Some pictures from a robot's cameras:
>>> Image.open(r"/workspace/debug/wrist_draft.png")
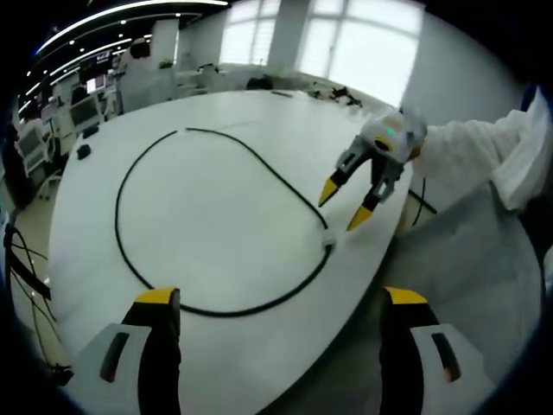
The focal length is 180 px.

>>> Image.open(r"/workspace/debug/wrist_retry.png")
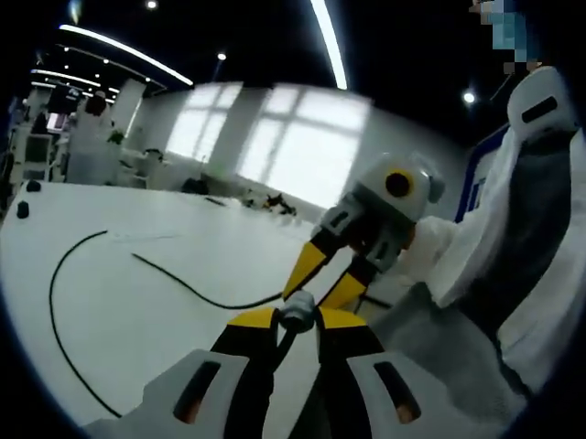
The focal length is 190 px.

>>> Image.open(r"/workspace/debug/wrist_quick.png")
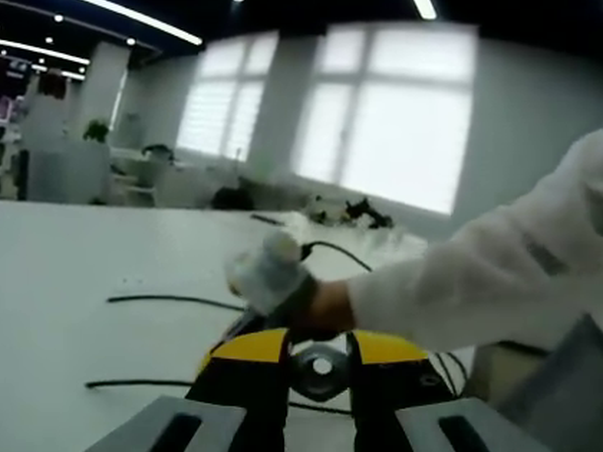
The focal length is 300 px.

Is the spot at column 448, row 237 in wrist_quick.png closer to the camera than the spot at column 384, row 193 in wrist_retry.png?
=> No.
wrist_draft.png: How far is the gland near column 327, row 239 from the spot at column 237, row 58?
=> 381.4 centimetres.
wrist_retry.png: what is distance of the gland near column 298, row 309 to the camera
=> 10.9 centimetres.
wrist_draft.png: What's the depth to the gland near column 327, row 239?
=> 27.6 centimetres.
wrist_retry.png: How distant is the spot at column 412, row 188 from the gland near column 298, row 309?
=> 14.2 centimetres.
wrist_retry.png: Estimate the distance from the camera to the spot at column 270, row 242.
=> 94.2 centimetres.
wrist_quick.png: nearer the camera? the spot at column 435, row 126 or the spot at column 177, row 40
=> The spot at column 435, row 126.
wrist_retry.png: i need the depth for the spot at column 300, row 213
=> 253.2 centimetres.
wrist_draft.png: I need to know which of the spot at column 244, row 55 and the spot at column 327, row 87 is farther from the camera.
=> The spot at column 244, row 55.
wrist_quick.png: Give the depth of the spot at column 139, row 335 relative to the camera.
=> 39.6 centimetres.
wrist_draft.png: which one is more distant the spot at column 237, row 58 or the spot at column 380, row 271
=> The spot at column 237, row 58.
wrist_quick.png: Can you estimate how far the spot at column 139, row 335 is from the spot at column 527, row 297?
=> 48.8 centimetres.
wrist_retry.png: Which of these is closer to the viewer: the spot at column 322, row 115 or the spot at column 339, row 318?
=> The spot at column 339, row 318.
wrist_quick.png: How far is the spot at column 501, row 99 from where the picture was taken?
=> 185.4 centimetres.
